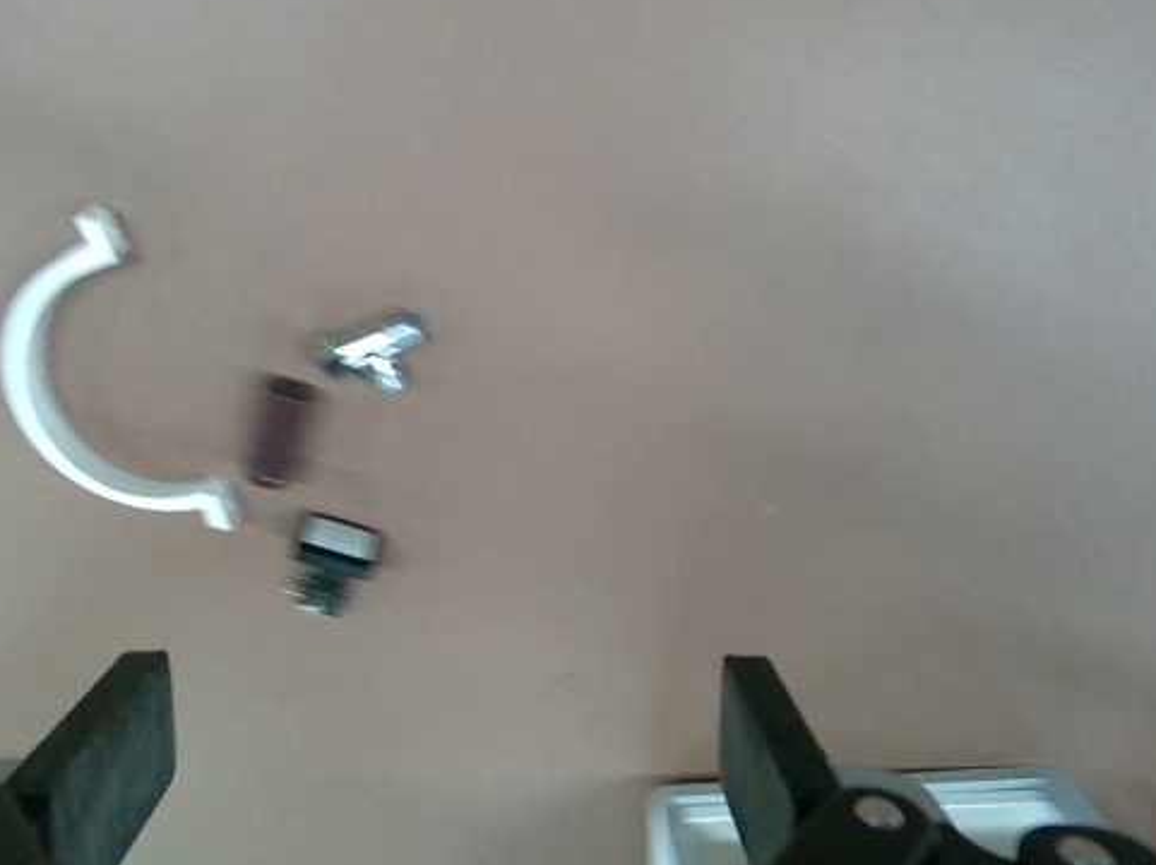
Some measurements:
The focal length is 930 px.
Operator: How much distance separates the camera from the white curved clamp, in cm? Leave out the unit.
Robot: 53.2
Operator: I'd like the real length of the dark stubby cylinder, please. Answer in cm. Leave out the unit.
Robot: 6.8
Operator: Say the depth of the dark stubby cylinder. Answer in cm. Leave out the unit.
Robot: 54.2
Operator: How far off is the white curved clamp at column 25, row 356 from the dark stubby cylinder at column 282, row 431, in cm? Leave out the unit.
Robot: 15.3
